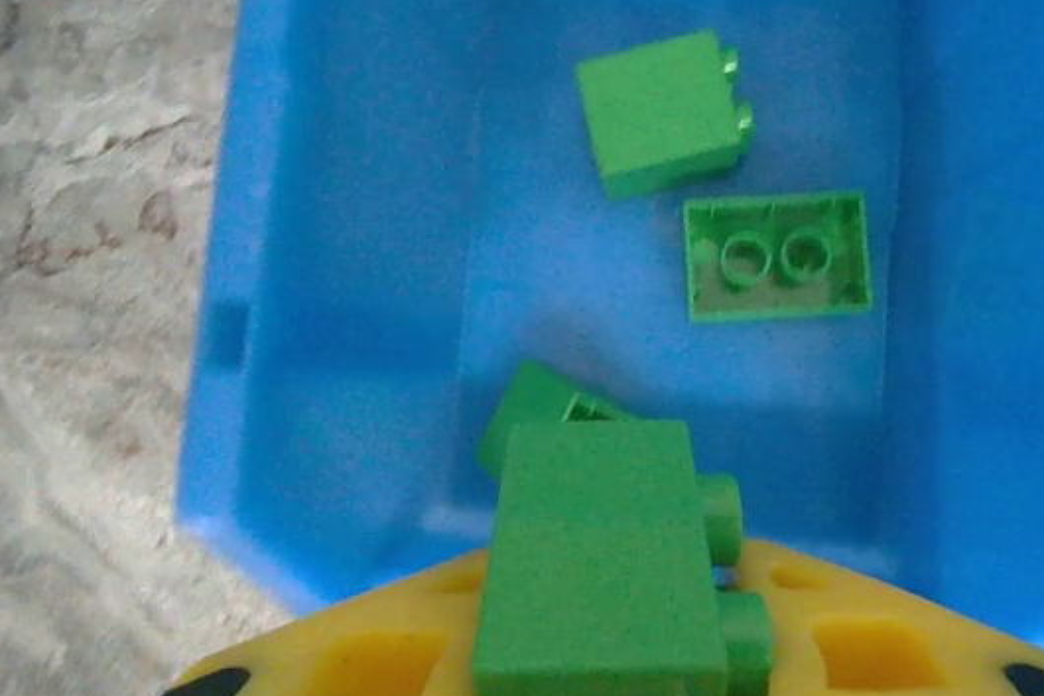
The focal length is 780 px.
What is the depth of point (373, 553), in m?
0.177
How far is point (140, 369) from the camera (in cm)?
24.8
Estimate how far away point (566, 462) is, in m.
0.075
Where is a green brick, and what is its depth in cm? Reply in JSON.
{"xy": [589, 513], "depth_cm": 6.9}
